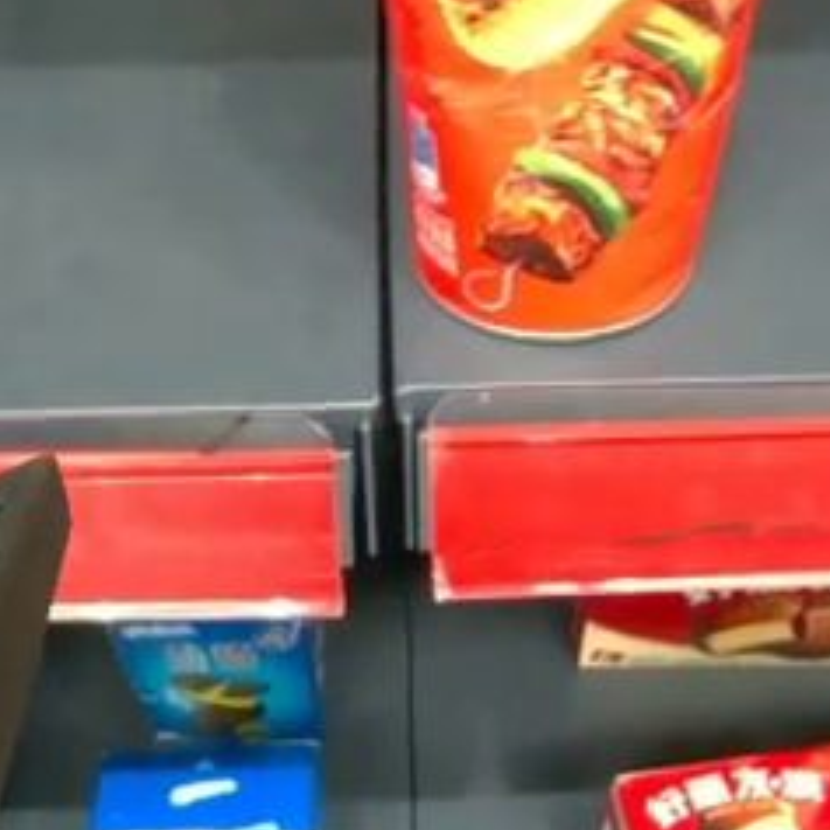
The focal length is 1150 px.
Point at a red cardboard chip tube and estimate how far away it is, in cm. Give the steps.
Location: (565, 99)
Opposite edges: (400, 122), (730, 122)
Apparent span = 730 − 400 = 330 px
Real span ≈ 6.7 cm
Distance from the camera = focal length × real span / apparent span = 1150 × 6.7 / 330 = 23.3 cm
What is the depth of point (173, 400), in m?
0.250
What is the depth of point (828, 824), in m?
0.509
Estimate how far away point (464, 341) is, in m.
0.260
